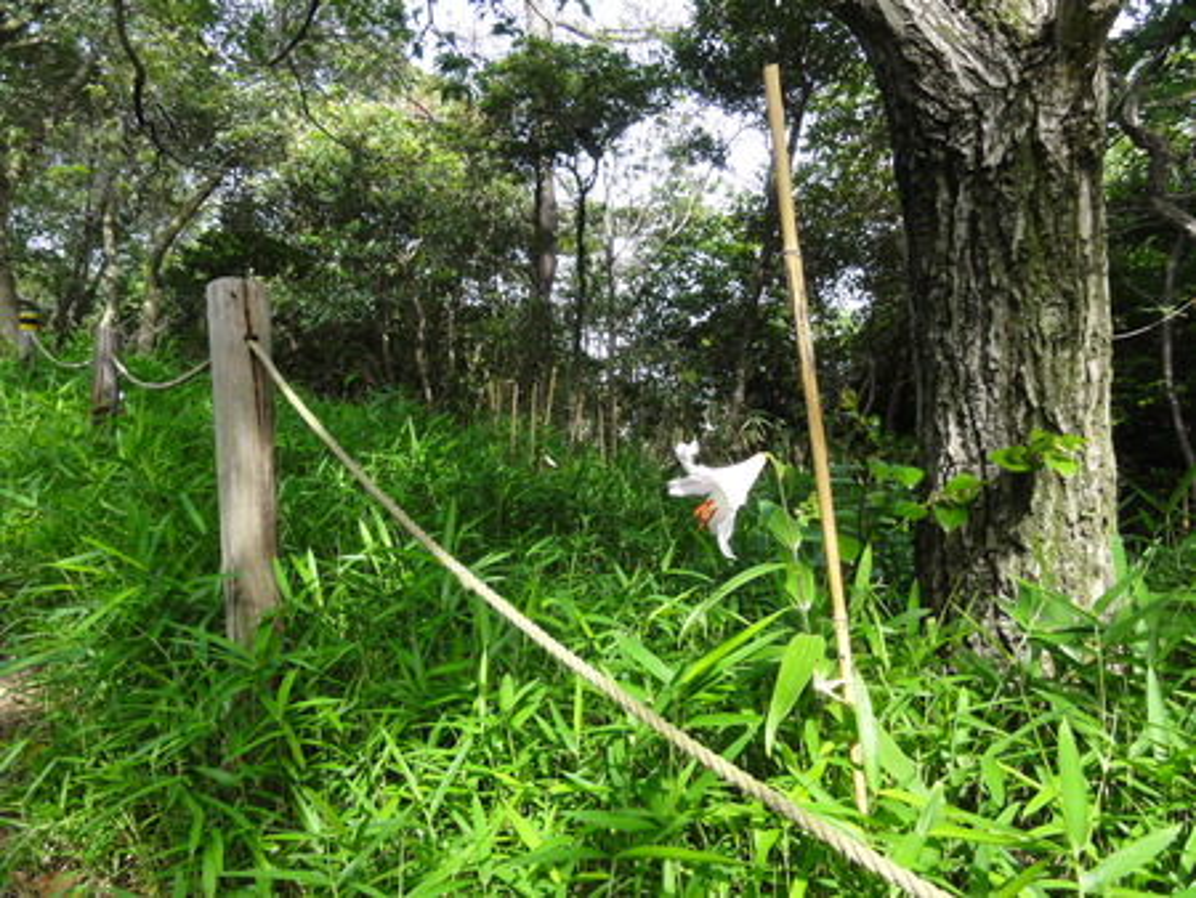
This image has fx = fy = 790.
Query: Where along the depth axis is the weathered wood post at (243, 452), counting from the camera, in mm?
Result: Looks like 1414 millimeters.
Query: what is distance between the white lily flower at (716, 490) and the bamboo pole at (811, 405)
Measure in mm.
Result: Roughly 142 millimeters in a straight line.
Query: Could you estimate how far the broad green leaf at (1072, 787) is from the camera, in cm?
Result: It's roughly 80.7 centimeters from the lens.
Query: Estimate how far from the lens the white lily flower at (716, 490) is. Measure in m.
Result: About 0.898 meters from the camera.
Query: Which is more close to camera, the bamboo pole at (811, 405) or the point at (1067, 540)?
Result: Closer: the bamboo pole at (811, 405)
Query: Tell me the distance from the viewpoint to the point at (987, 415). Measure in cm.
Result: Maybe 132.0 centimeters.
